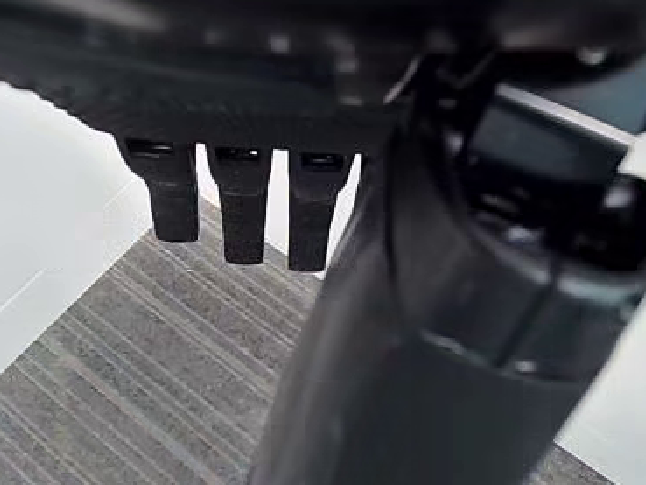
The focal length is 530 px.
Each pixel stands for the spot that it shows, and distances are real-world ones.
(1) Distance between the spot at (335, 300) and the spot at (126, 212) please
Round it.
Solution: About 0.67 m.
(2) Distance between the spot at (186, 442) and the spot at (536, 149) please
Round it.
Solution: About 0.63 m.
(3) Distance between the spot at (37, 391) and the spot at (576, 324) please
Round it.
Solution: About 0.71 m.
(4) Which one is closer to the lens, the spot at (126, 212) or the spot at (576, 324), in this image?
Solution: The spot at (576, 324).
